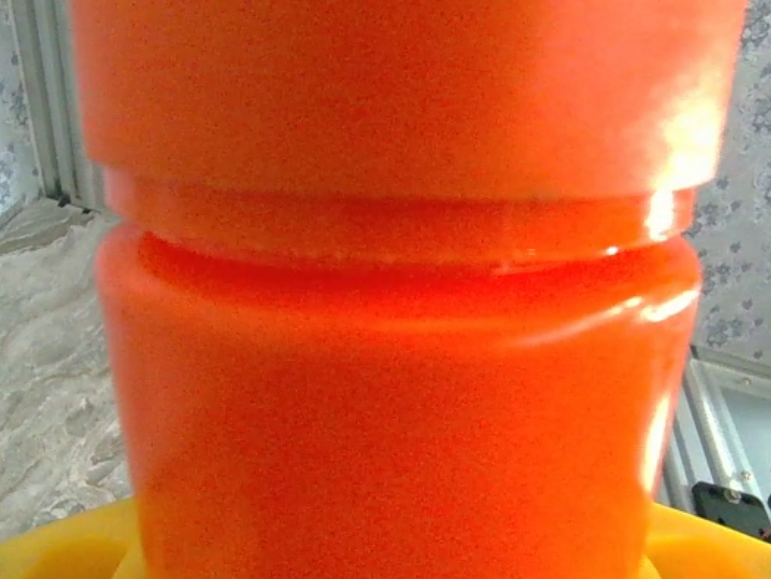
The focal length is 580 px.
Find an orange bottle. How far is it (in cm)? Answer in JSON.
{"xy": [405, 170], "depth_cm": 4.4}
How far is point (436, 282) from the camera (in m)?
0.05
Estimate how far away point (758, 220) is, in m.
0.61
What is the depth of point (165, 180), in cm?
4.8
